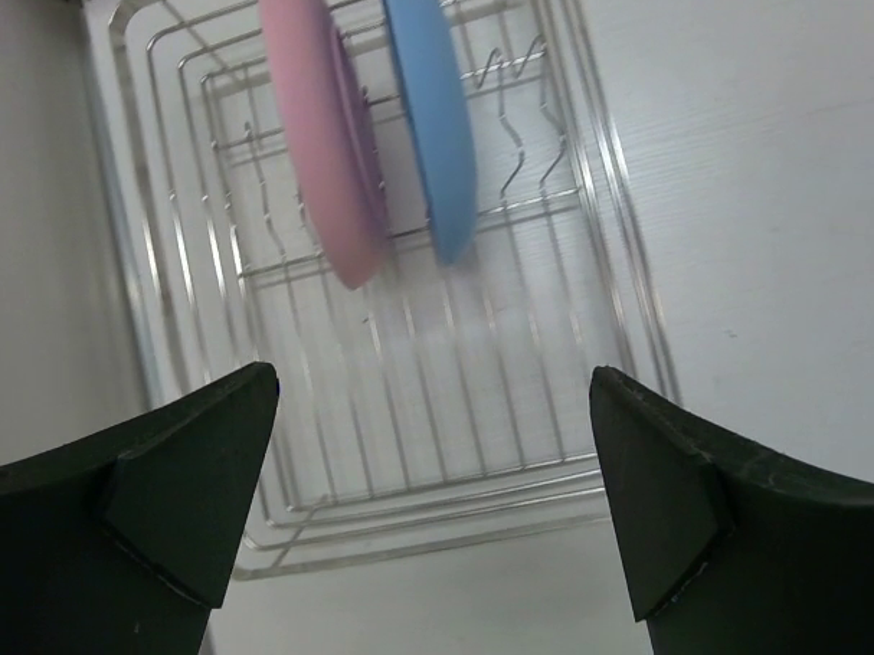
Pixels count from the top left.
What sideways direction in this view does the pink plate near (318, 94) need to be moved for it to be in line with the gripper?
Right
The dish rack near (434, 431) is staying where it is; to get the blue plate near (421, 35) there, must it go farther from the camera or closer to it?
Farther
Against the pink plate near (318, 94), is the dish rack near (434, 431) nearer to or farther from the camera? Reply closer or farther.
Farther
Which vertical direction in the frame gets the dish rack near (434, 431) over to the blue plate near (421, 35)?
Up
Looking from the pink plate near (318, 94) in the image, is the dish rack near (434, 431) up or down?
Down
